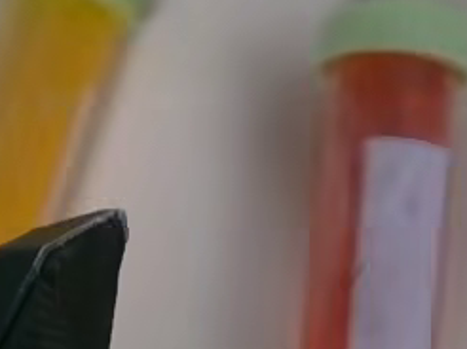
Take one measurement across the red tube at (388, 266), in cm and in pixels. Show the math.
True size ≈ 2.5 cm
Edges: (312, 257), (437, 272)
Size in pixels = √((437 − 312)² + (272 − 257)²) = 126 px
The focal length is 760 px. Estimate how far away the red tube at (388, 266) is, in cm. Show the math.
Depth = focal length × true size / size in pixels = 760 × 2.5 / 126 = 15.1 cm
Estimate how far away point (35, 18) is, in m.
0.161
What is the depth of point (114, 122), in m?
0.175
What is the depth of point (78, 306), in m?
0.084
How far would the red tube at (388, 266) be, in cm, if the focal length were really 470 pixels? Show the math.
Depth = focal length × true size / size in pixels = 470 × 2.5 / 126 = 9.3 cm
